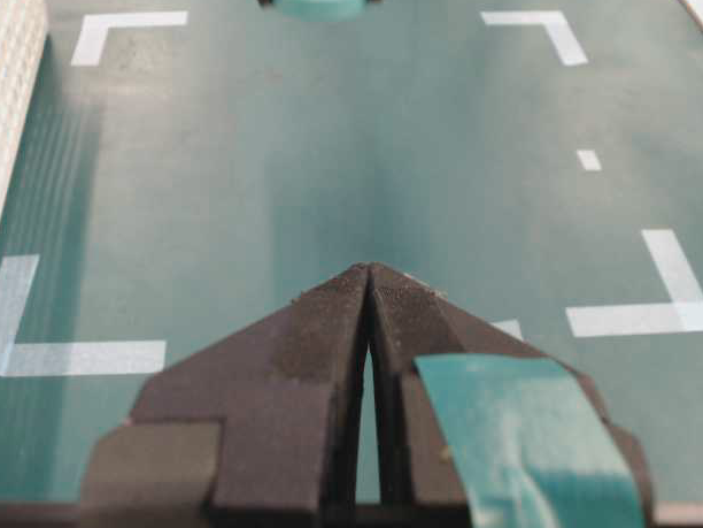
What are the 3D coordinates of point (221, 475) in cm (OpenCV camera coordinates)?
(-1.3, 2.1, 7.4)

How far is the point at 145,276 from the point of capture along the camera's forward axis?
1.170ft

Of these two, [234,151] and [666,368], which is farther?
[234,151]

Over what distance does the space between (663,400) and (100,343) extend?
254mm

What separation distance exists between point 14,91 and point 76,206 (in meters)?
0.081

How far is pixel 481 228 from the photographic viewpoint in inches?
15.40

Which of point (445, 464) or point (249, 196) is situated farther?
point (249, 196)

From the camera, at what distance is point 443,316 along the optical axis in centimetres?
11.5

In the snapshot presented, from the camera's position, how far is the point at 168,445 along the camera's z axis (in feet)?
0.253

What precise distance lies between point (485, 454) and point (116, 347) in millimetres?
278

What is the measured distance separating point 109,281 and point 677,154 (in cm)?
33.5

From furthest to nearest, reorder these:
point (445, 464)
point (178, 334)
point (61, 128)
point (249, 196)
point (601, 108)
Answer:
point (601, 108), point (61, 128), point (249, 196), point (178, 334), point (445, 464)

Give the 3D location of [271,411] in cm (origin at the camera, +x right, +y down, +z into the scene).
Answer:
(-0.9, 1.6, 8.2)

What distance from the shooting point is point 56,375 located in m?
0.317

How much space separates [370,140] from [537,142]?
10.1 cm

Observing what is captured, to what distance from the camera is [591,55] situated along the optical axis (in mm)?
508

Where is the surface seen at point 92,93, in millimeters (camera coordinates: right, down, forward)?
(-160, -105, 449)

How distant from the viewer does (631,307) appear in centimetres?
36.1

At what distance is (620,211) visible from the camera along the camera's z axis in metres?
0.406

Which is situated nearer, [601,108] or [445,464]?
[445,464]

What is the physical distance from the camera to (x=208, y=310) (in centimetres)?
34.5

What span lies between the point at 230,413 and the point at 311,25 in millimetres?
469

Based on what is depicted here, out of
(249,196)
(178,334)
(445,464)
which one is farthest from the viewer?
(249,196)
